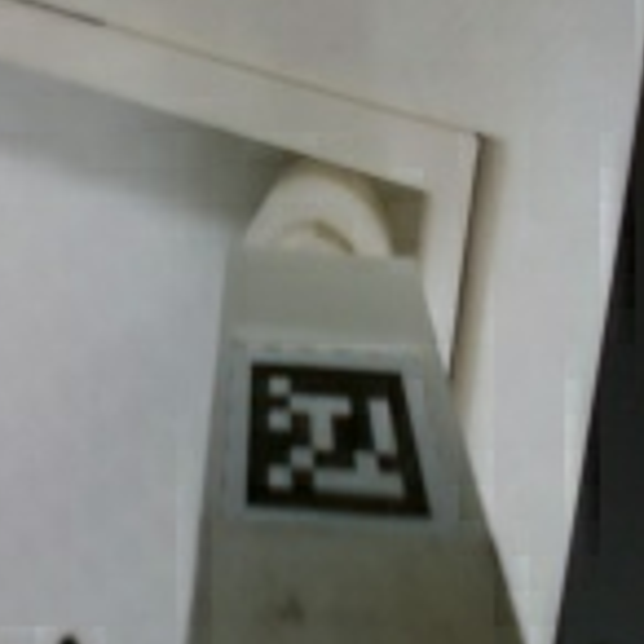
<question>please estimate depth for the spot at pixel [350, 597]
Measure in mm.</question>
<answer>70 millimetres or so.</answer>
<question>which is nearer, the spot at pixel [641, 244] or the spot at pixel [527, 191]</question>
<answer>The spot at pixel [527, 191], I think.</answer>
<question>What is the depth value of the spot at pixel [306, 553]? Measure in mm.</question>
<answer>Roughly 73 millimetres.</answer>
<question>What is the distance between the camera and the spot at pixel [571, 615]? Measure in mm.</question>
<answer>Roughly 160 millimetres.</answer>
